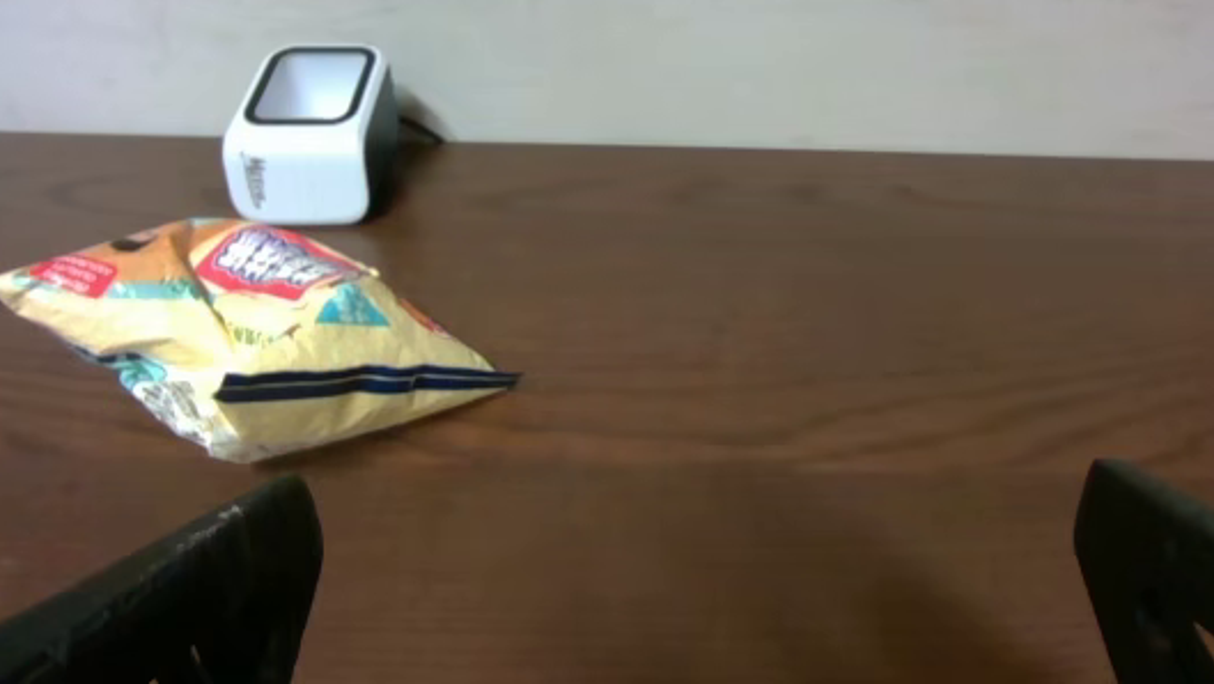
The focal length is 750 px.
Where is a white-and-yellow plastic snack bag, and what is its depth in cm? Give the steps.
Pixel: (260, 338)
Edges: (173, 431), (312, 242)
Size in pixels = √((312 − 173)² + (431 − 242)²) = 235 px
True size ≈ 9.8 cm
Depth = focal length × true size / size in pixels = 750 × 9.8 / 235 = 31.3 cm
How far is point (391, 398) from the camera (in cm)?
31.6
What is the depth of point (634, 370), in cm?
37.5
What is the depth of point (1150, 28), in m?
0.559
